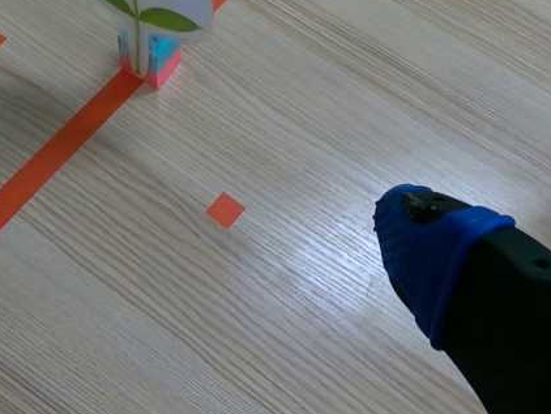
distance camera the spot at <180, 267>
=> 32.6 centimetres
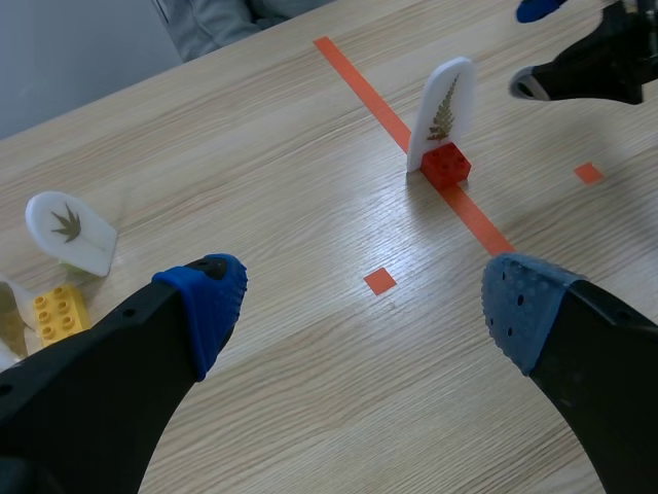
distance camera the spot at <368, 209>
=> 37.6 centimetres
